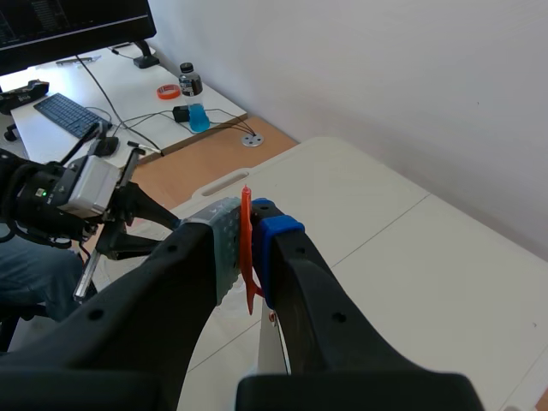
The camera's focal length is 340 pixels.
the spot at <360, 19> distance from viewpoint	70.2 cm
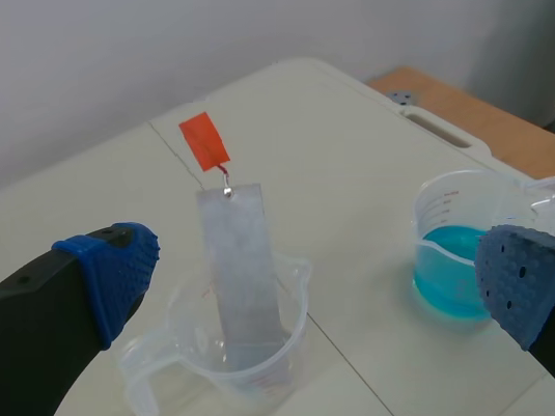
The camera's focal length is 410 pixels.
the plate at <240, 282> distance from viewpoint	28.2 cm
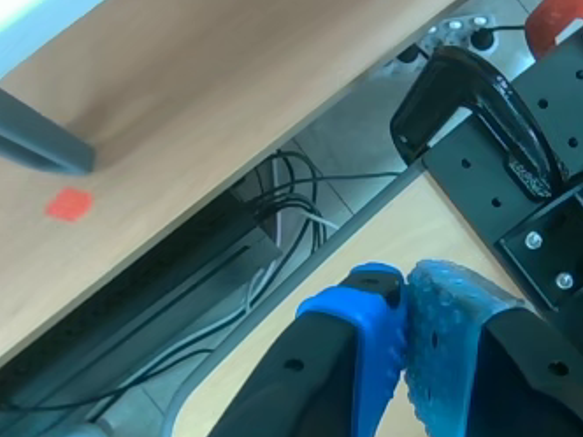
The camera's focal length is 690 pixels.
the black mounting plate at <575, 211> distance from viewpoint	38.9 cm
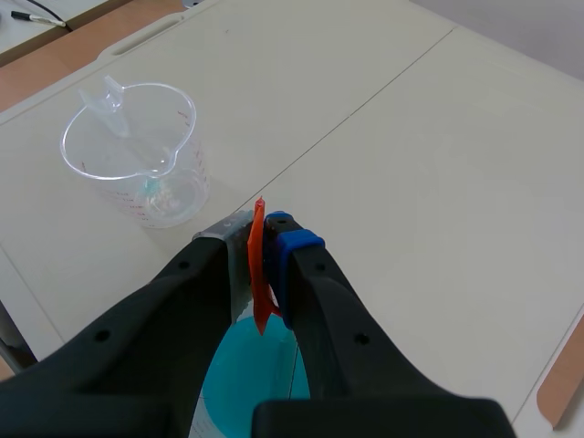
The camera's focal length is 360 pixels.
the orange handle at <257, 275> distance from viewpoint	11.9 cm
